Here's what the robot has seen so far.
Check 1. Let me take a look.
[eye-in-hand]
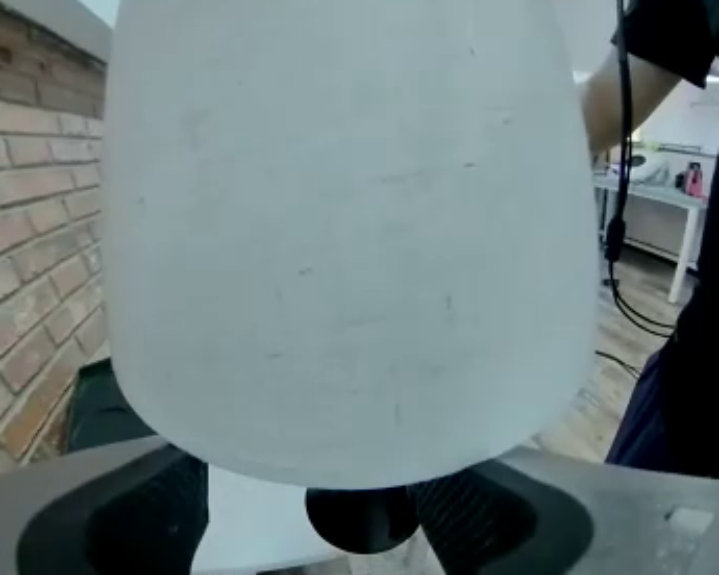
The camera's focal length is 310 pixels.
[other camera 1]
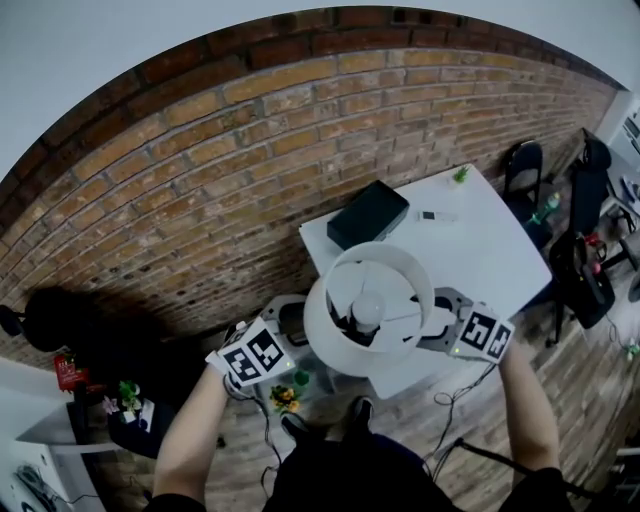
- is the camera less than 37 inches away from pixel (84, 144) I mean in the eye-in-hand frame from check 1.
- yes
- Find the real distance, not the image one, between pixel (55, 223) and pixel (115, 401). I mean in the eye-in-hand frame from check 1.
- ~13.6 inches
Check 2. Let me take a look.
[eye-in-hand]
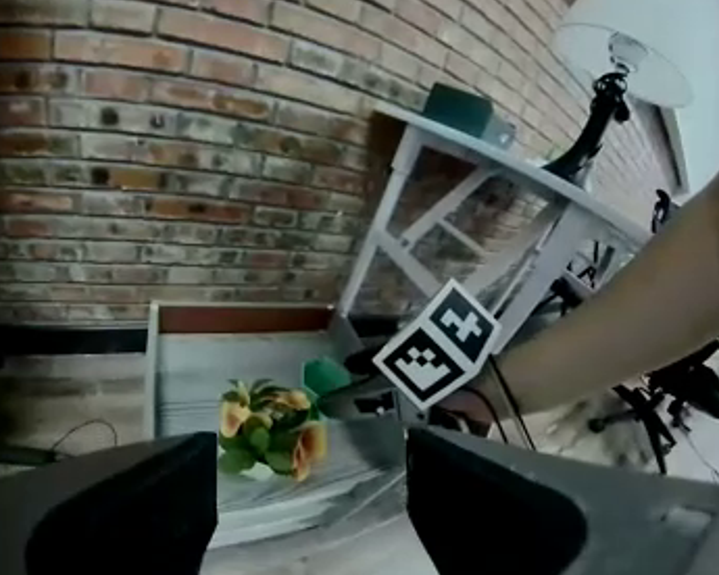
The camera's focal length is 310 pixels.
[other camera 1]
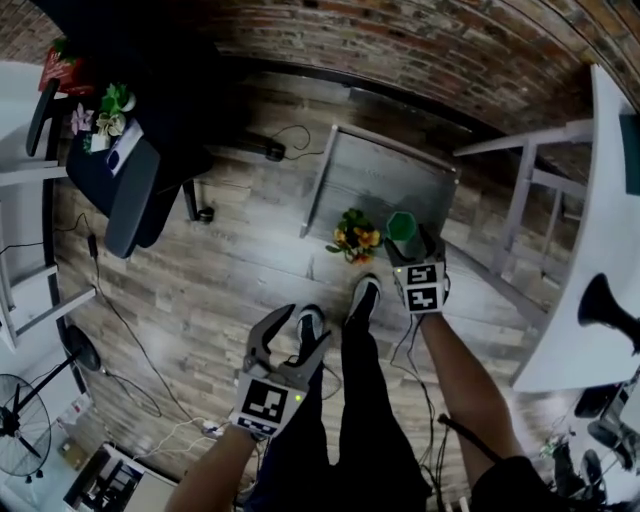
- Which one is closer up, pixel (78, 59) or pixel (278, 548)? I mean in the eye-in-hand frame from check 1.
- pixel (278, 548)
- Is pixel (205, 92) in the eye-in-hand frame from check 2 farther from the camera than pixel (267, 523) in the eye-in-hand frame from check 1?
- yes
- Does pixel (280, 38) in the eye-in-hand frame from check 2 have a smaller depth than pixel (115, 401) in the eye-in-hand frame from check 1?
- no
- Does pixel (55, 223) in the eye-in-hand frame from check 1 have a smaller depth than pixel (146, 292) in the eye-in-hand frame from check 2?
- yes
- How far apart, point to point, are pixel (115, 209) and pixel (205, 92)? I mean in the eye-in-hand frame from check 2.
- ~11.8 inches
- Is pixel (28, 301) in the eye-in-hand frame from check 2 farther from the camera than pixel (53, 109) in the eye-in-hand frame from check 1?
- yes
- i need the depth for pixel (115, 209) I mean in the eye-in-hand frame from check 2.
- ~20.4 inches
